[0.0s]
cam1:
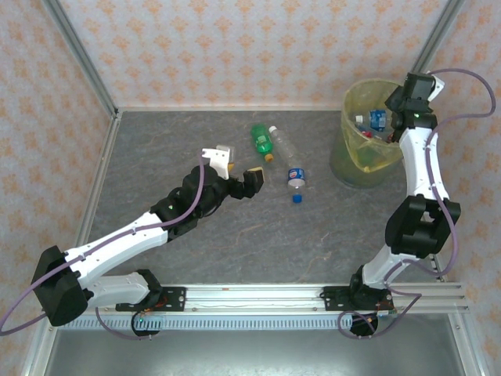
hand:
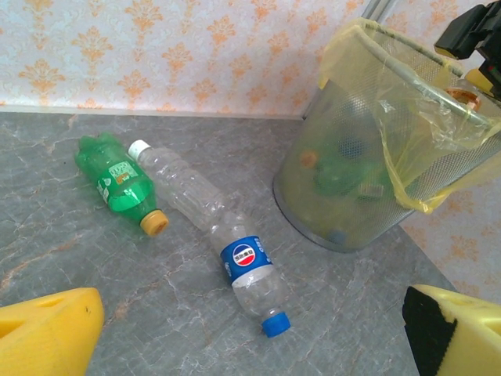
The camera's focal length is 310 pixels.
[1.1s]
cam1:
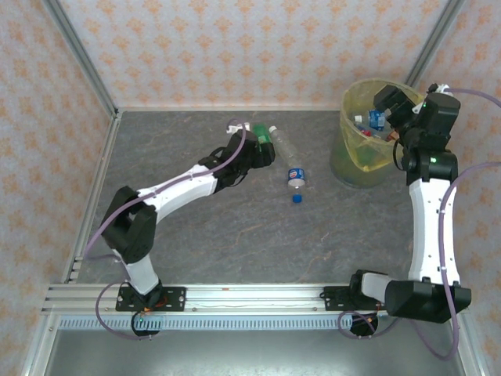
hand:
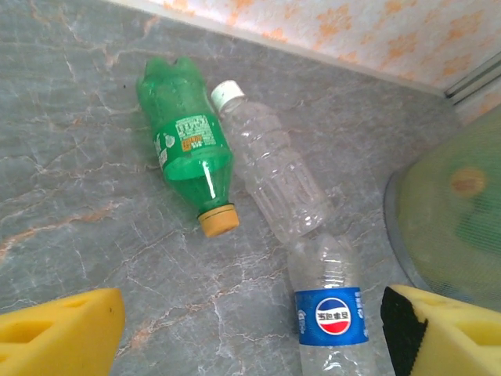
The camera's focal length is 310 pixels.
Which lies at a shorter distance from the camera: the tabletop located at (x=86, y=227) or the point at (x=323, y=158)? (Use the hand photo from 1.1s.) the tabletop located at (x=86, y=227)
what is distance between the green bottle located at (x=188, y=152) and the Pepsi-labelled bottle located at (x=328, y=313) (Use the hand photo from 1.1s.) 6.5 inches
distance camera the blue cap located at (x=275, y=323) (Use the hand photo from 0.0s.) 13.4 inches
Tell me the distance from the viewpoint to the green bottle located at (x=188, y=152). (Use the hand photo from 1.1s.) 9.6 inches
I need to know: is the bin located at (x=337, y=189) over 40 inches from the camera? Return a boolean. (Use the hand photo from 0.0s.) false
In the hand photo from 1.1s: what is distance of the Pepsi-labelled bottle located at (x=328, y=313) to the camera 9.3 inches
